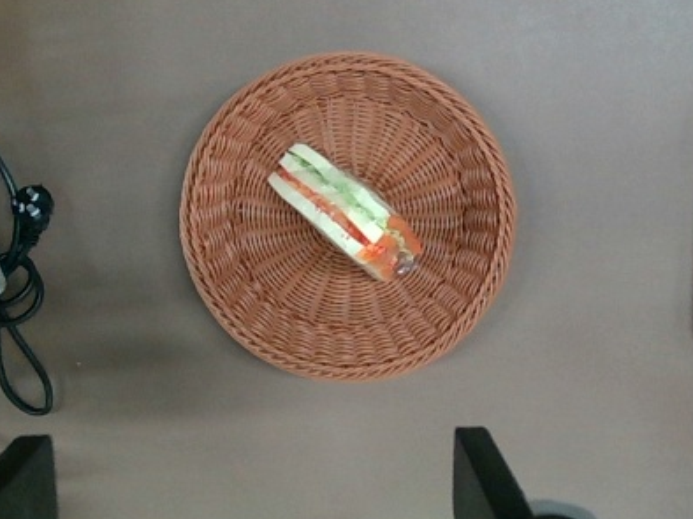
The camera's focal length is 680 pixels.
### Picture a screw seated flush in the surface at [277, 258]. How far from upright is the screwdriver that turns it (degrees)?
4

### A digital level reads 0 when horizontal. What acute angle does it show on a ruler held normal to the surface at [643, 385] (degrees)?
90

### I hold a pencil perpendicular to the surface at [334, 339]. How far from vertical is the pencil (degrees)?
42

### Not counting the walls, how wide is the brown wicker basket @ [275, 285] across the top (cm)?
27.5

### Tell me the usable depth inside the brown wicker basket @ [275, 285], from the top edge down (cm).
4.1

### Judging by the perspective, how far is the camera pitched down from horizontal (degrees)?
76

